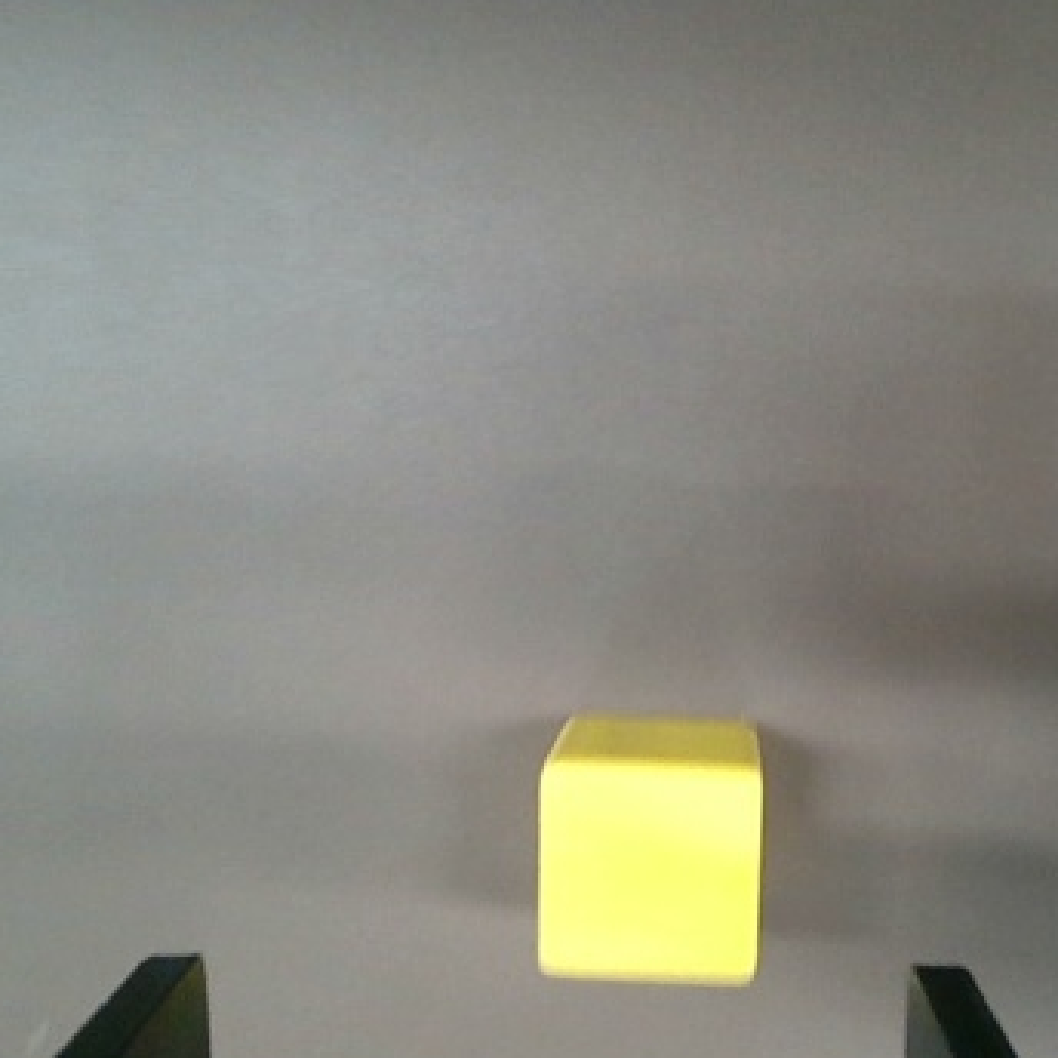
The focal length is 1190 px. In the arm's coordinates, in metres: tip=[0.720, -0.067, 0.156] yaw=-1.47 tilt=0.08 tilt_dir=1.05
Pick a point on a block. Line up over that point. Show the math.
Block: pixel (650, 801)
Where the gripper would land: (625, 798)
Error right in the picture ≈ 0.006 m
Error up in the picture ≈ -0.001 m
Picture right, in the arm's axes = (cos(yaw), sin(yaw)) = (cos(-1.47), sin(-1.47)) = (0.101, -0.995)
Picture up, in the arm's axes = (-sin(yaw), cos(yaw)) = (0.995, 0.101)
Move = error right × picture right + error up × picture up = 0.006 × (0.101, -0.995) + (-0.001) × (0.995, 0.101) = (0.000, -0.006) m
New position = tip + move = (0.720, -0.067) + (0.000, -0.006) = (0.720, -0.073) m
Distance to move = √(0.000² + (-0.006)²) = 0.006 m
Lined up to begin with (within 0.02 m)? 0.006 < 0.02, so yes
